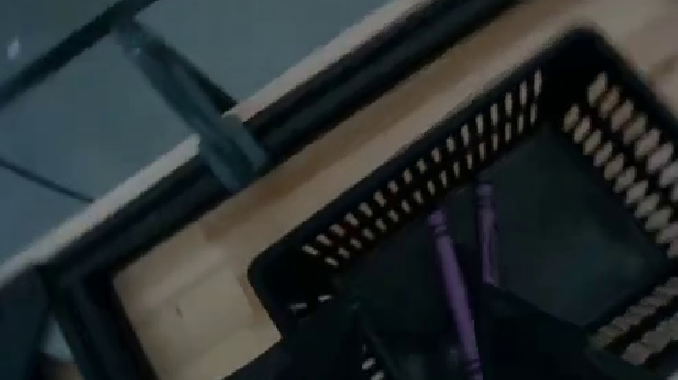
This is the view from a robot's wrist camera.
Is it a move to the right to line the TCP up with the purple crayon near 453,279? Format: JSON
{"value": true}

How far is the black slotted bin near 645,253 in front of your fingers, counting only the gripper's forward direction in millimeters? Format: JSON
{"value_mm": 78}

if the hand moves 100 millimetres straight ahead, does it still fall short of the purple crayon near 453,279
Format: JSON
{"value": false}

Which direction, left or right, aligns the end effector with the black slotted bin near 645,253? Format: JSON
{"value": "right"}

